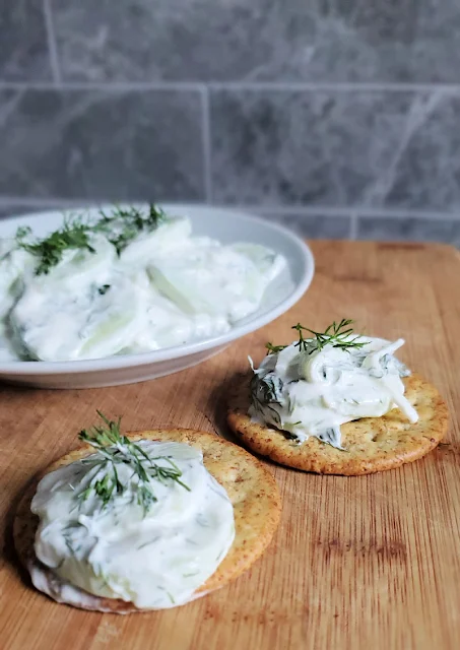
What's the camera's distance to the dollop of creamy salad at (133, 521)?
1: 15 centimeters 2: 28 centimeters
2: 28 centimeters
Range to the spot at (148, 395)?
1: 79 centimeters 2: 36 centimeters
2: 36 centimeters
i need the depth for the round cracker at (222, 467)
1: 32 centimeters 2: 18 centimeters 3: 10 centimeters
1: 32 centimeters
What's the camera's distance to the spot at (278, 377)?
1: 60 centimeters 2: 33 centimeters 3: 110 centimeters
2: 33 centimeters
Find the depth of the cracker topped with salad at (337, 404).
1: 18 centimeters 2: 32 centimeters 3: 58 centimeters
2: 32 centimeters
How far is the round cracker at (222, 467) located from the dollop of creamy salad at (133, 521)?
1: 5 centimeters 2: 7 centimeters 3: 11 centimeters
1: 5 centimeters
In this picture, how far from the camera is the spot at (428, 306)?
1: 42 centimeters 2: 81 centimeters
1: 42 centimeters
